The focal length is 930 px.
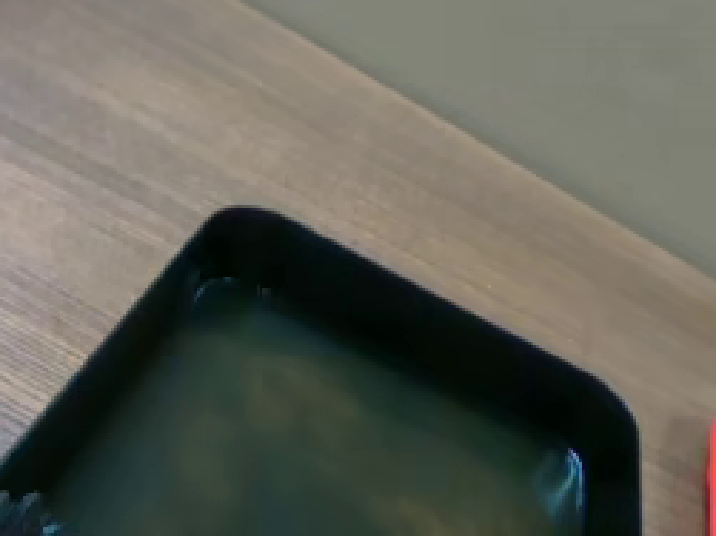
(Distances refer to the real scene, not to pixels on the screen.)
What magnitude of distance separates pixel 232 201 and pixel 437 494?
0.17 m

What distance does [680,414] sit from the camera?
44.9cm

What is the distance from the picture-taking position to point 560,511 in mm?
354

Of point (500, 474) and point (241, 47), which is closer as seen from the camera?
point (500, 474)

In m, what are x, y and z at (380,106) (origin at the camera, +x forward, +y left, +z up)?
(0.585, -0.016, 0.101)

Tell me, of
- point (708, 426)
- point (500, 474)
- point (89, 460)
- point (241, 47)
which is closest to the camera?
point (89, 460)

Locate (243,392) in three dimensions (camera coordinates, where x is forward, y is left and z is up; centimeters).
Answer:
(34.1, 3.8, -4.3)

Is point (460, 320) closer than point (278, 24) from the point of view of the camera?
Yes

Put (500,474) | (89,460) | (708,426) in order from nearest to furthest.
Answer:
1. (89,460)
2. (500,474)
3. (708,426)

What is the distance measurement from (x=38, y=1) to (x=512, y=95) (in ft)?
0.92

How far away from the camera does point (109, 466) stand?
0.30m

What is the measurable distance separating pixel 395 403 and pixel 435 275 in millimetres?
106

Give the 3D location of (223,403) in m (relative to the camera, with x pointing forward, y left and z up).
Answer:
(0.333, 0.043, -0.046)

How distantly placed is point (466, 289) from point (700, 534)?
0.523ft

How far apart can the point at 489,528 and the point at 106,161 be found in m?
0.22

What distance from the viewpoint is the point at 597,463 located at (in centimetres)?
36.4

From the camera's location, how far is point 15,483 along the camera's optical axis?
0.26 m

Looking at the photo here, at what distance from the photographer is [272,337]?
14.55 inches

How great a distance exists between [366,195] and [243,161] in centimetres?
6.5

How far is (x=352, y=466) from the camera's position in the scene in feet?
1.09

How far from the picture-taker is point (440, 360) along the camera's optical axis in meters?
0.38

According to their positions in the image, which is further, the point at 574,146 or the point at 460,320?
the point at 574,146

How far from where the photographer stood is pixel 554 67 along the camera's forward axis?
585 mm
